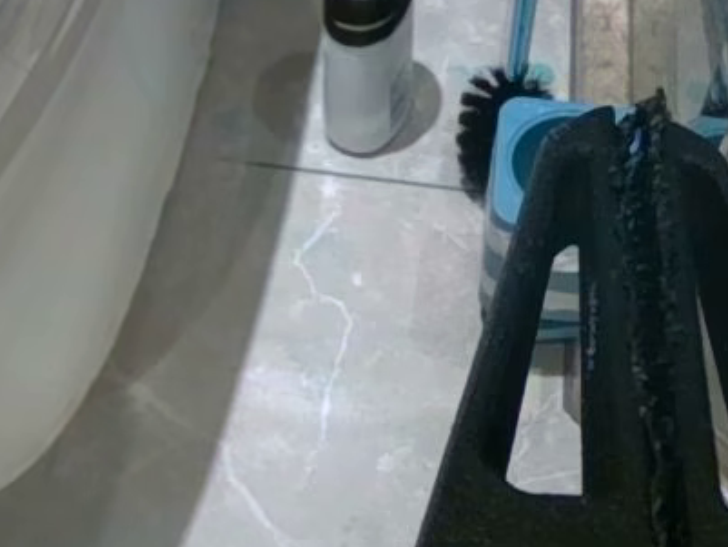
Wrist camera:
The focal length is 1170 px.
[request] How far from the camera would you say the spot at (469, 57) is?
[reply] roughly 96.5 centimetres
[request] What's the distance between the spot at (400, 11) and the spot at (115, 335)?
[reply] roughly 29.8 centimetres
[request] what is distance of the spot at (625, 79) to the camera
[reply] roughly 90.2 centimetres
[request] how far is it the spot at (364, 344) to the spot at (255, 502)
[reply] roughly 13.5 centimetres
[request] camera to the spot at (115, 335) distance pls
[reply] roughly 82.9 centimetres
[request] Where along the depth axis is the spot at (364, 344), counting from the camera?
[reply] roughly 84.1 centimetres
[request] the depth at the spot at (329, 109)?
[reply] roughly 89.7 centimetres
